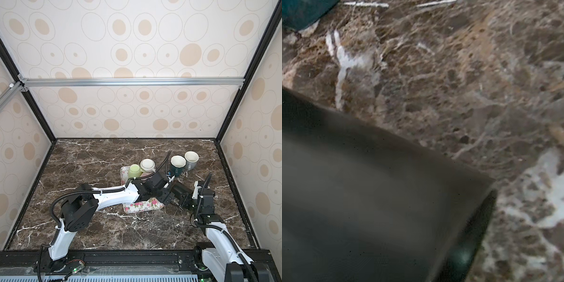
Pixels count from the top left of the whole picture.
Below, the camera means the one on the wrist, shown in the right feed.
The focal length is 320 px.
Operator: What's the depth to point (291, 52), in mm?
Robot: 198 millimeters
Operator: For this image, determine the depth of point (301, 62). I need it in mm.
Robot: 194 millimeters
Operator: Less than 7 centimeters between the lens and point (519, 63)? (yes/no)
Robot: no
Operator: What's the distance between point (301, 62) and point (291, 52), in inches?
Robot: 0.5 inches
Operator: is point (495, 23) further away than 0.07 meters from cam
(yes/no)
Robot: yes
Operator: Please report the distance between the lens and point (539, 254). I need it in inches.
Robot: 5.6 inches
